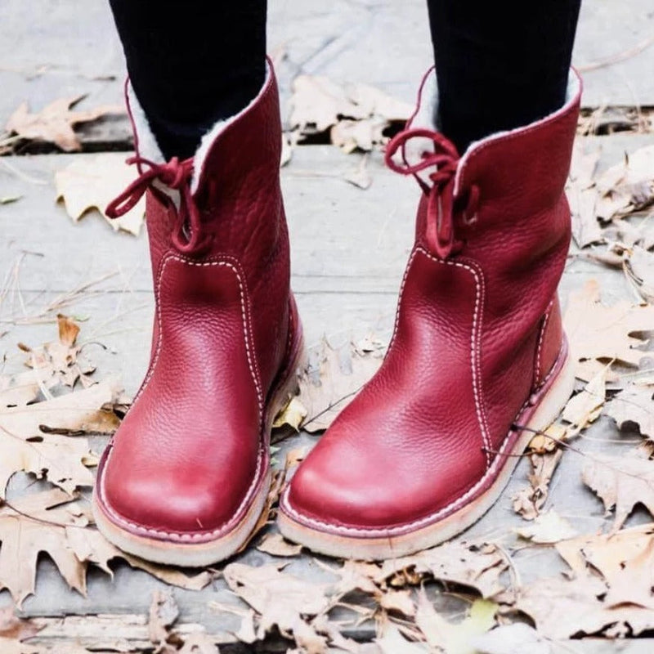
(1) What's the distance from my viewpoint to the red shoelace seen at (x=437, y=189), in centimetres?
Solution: From where the picture was taken, the red shoelace seen at (x=437, y=189) is about 89.0 cm away.
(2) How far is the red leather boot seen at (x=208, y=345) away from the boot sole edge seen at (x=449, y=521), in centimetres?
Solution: The red leather boot seen at (x=208, y=345) and the boot sole edge seen at (x=449, y=521) are 18.3 cm apart.
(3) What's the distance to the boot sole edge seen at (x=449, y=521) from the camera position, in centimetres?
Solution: Seen from the camera, the boot sole edge seen at (x=449, y=521) lies at a depth of 91.9 cm.
